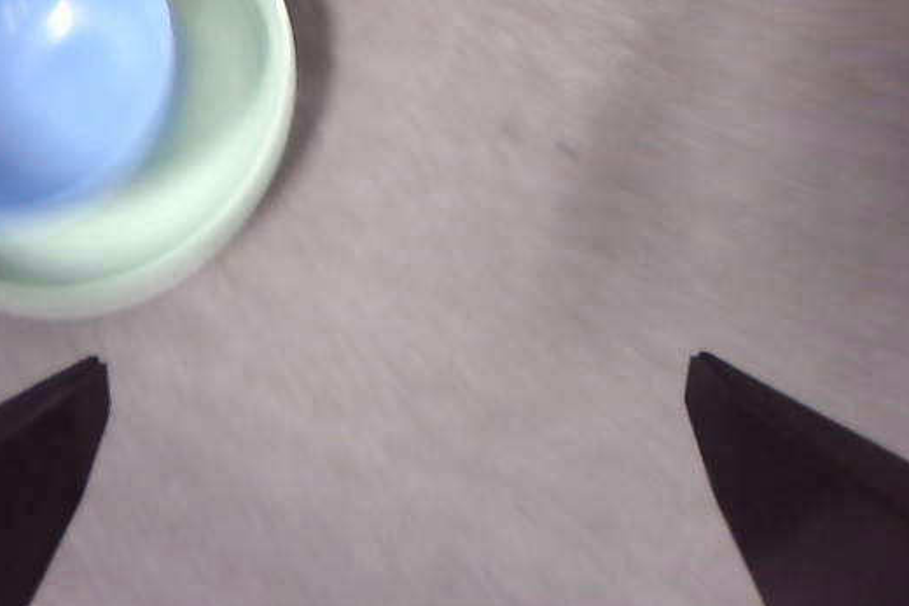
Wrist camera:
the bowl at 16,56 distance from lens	355 millimetres
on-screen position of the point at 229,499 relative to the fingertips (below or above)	below
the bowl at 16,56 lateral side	left
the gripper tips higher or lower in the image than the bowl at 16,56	lower
